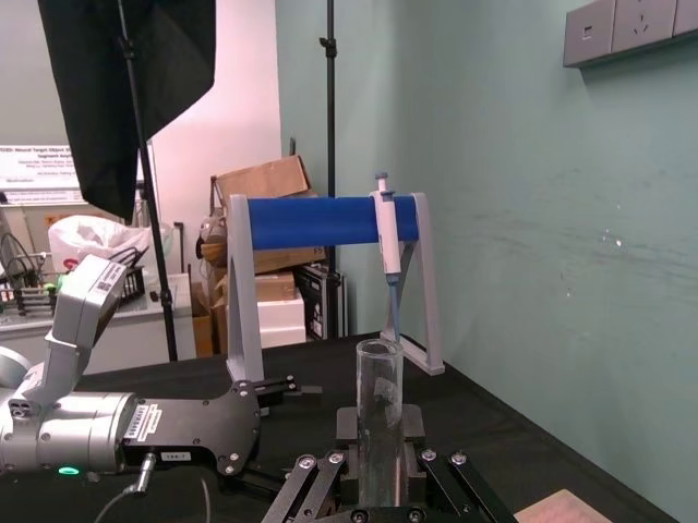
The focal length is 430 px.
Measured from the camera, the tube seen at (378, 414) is 157 mm away.
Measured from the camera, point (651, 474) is 697 mm away.
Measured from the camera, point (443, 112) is 1106 mm away.
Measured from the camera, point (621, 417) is 735 mm away.
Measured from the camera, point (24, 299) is 1116 mm away.
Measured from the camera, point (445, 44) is 1068 mm away.
